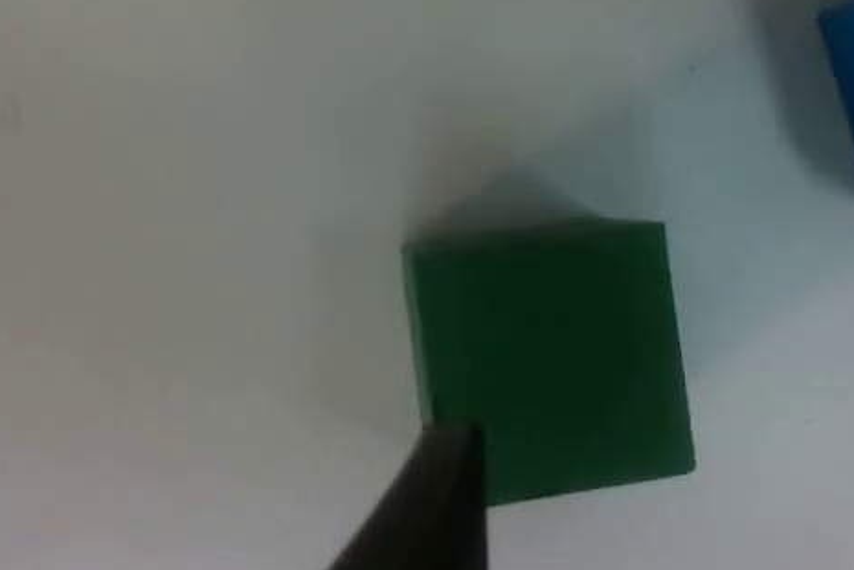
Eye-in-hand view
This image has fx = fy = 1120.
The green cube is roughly 5.0 centimetres across.
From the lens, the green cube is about 21.5 centimetres away.
